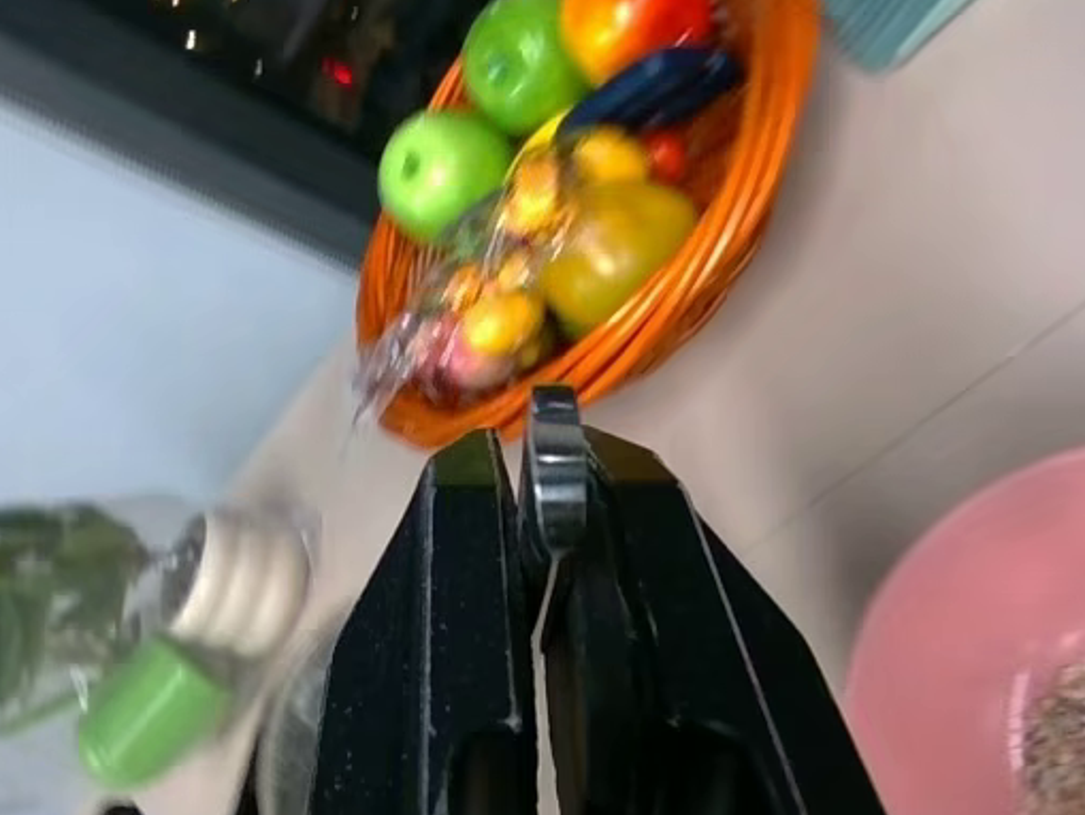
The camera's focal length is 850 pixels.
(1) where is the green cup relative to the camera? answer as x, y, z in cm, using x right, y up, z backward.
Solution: -17.5, -19.4, -52.1
